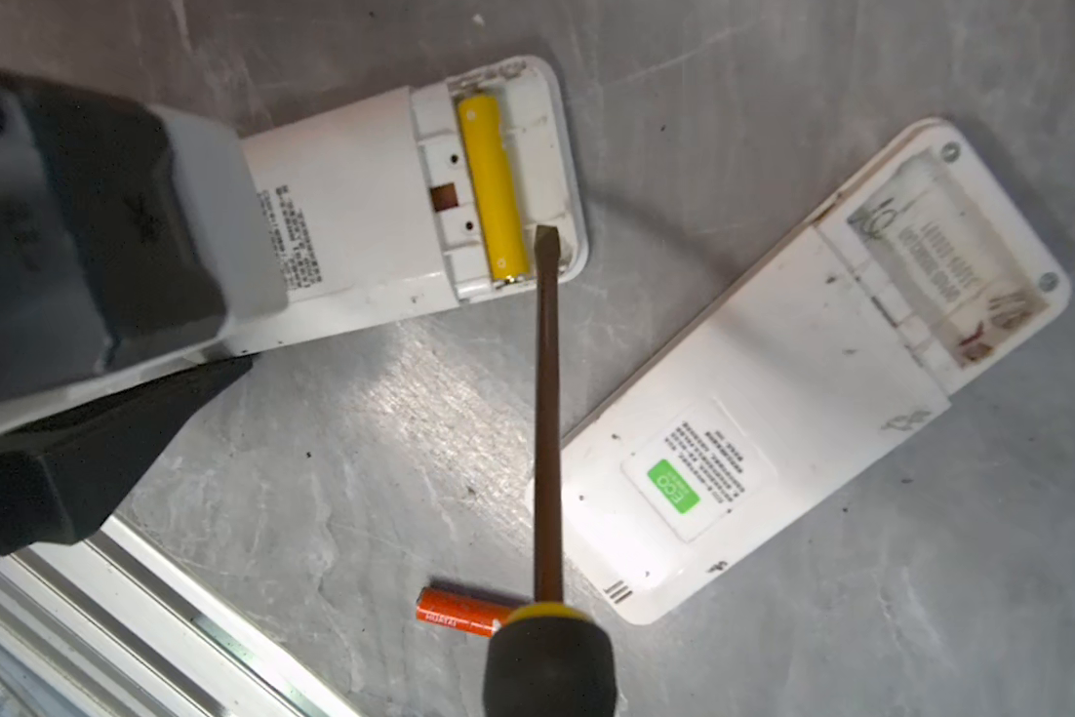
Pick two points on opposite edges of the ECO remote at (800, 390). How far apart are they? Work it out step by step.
Physical size: about 5.6 cm
Edge pixels: (722, 296), (866, 468)
Apparent size = sqrt((866 - 722)^2 + (468 - 296)^2) = 224 px
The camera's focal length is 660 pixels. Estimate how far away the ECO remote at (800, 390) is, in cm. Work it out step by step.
Distance from the camera = focal length * physical size / apparent size = 660 * 5.6 / 224 = 16.5 cm
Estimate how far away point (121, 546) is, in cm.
24.9
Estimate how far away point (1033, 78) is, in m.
0.153
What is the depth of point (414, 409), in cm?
20.7
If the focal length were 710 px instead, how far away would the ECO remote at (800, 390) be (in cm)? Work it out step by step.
Distance from the camera = focal length * physical size / apparent size = 710 * 5.6 / 224 = 17.7 cm
